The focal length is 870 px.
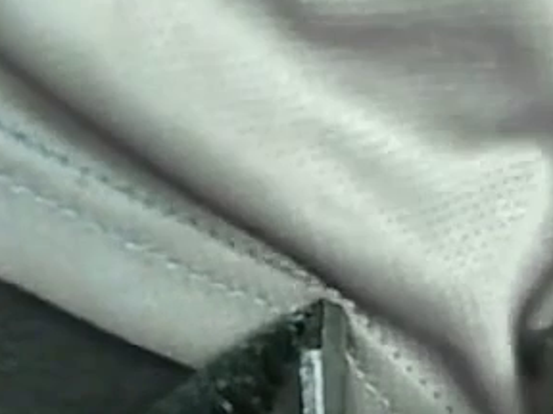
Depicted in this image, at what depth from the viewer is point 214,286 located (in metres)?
0.13

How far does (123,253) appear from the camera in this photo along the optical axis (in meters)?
0.14

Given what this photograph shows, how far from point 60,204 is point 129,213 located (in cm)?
1.0

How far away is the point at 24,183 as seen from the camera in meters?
0.14

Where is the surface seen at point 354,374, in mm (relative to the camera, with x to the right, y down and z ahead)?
(12, 26, 134)

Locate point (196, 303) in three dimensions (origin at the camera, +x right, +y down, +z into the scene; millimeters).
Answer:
(-12, 14, 134)

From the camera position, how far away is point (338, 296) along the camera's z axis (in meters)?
0.13

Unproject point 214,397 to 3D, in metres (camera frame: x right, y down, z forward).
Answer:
(-0.008, 0.023, 0.110)

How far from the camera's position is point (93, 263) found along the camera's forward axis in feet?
0.44

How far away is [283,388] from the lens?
11.4 cm

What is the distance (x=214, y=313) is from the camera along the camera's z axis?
0.13 metres

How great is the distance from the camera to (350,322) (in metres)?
0.13

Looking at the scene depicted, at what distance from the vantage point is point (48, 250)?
135 millimetres
